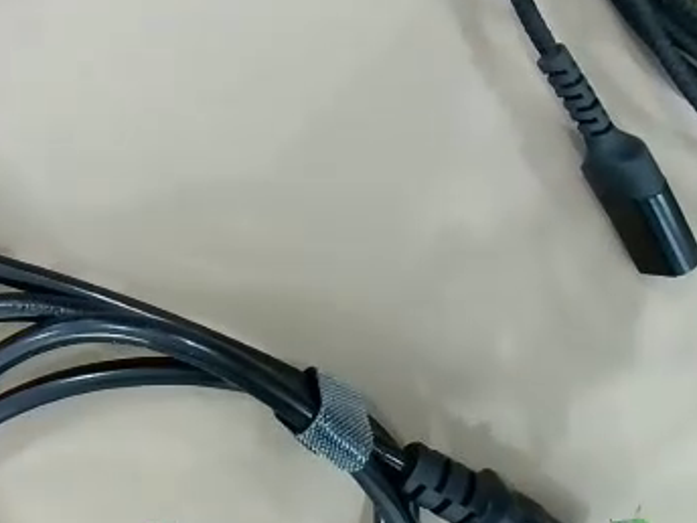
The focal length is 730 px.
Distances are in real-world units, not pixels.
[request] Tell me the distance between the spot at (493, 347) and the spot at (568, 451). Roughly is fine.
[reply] Approximately 4 centimetres.
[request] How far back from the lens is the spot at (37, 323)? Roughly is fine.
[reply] Approximately 15 centimetres.
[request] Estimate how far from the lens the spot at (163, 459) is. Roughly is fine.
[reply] Approximately 17 centimetres.
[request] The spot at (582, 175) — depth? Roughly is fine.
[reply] Approximately 16 centimetres.
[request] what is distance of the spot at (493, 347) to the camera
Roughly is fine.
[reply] Approximately 17 centimetres.
